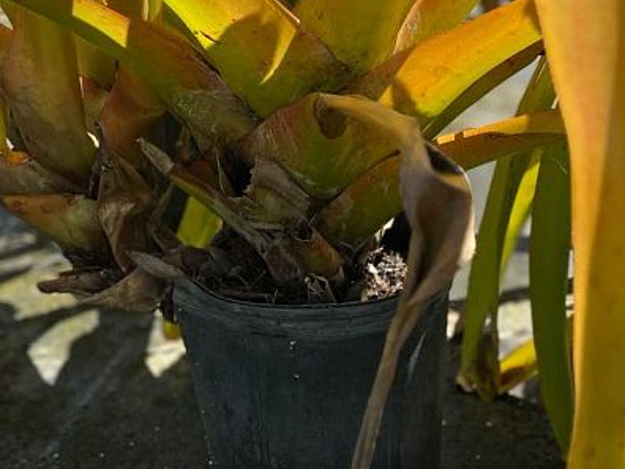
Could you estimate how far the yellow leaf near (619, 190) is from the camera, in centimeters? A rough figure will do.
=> 107 centimeters.
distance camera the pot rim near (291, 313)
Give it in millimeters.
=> 1499 millimeters.
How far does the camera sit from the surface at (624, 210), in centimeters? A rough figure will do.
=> 107 centimeters.
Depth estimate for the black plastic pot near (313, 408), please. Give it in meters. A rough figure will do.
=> 1.57 meters.
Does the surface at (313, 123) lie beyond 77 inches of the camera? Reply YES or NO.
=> NO.
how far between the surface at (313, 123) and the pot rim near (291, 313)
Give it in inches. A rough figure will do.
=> 8 inches.
